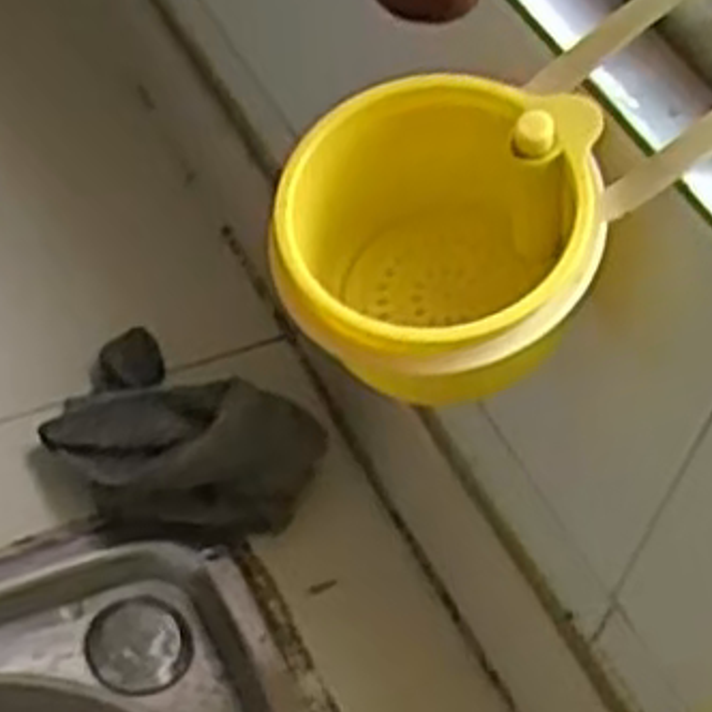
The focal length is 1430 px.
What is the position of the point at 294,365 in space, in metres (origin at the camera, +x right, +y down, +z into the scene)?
(-0.026, 0.004, 0.608)

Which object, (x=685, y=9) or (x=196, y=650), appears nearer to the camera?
(x=685, y=9)

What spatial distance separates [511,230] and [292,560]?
0.174 metres

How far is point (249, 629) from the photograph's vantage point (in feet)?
1.703

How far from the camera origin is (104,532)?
52.4 centimetres

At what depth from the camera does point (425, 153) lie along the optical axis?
41.6 cm

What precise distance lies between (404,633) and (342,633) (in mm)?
23

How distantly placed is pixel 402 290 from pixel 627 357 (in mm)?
79

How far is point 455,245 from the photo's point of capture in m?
0.432

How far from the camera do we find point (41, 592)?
20.31 inches

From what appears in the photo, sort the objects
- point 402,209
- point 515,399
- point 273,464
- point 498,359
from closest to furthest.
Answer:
1. point 498,359
2. point 402,209
3. point 515,399
4. point 273,464

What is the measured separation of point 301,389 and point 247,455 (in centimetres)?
8.4

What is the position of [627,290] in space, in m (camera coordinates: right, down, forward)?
(0.083, -0.020, 0.444)

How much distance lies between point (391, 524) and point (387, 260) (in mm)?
149

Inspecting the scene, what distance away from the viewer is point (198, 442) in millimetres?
523

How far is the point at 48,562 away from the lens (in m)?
0.520

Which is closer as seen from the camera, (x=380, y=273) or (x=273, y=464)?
(x=380, y=273)

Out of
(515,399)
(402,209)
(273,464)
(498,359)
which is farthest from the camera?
(273,464)

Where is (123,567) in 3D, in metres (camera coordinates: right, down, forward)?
(-0.086, 0.078, 0.523)

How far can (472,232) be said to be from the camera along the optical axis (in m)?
0.430

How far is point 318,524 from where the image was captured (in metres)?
0.541

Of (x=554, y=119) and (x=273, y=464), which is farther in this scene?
(x=273, y=464)

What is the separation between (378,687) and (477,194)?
0.658 feet
